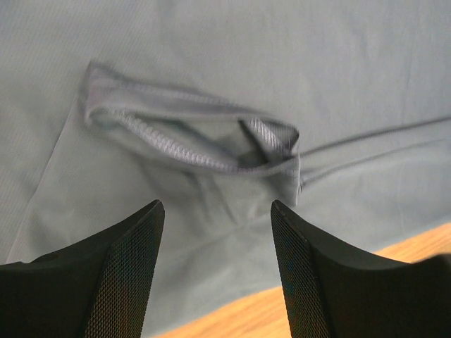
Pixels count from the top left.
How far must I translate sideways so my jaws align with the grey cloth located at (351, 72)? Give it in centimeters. Right: 9.6 centimeters
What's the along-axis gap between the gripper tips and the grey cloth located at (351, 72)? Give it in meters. 0.101 meters
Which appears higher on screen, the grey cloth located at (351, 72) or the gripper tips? The grey cloth located at (351, 72)
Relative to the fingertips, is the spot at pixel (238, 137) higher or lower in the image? Higher
